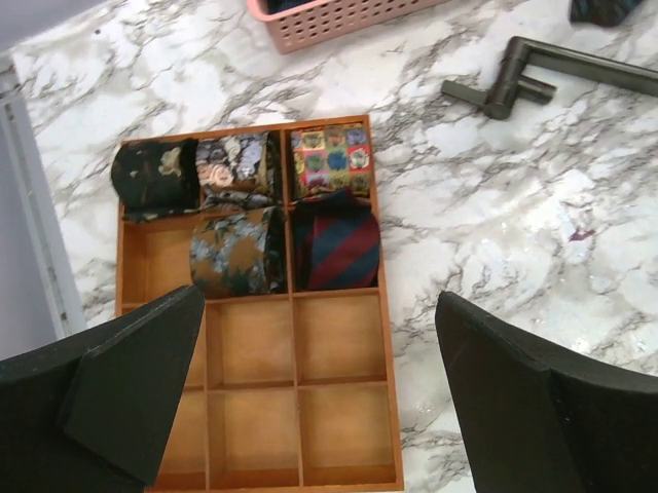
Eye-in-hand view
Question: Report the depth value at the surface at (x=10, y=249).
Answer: 0.46m.

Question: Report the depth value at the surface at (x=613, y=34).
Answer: 0.44m.

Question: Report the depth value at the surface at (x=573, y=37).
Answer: 0.45m.

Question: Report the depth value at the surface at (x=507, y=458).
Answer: 0.09m.

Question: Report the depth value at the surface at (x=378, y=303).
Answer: 0.40m.

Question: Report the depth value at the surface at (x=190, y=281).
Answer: 0.43m.

